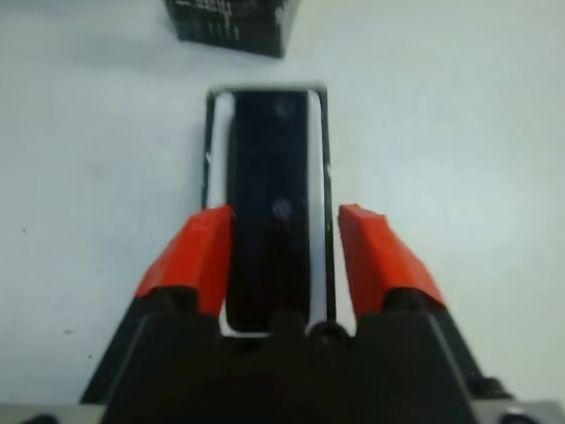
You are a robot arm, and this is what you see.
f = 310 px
What's the distance to the surface at (462, 155) from the camera position? -> 145 millimetres
Checking: how far is the surface at (36, 201) from my camera right now? -> 142 millimetres
the depth at the surface at (548, 360)? -> 119 millimetres
Tell me the distance between the camera and the surface at (491, 26). -> 164 millimetres
